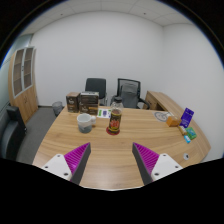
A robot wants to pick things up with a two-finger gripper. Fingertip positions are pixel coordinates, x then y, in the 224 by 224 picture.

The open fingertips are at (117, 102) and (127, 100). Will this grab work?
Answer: No

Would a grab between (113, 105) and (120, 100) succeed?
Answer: Yes

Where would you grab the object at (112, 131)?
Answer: [[113, 100], [124, 104]]

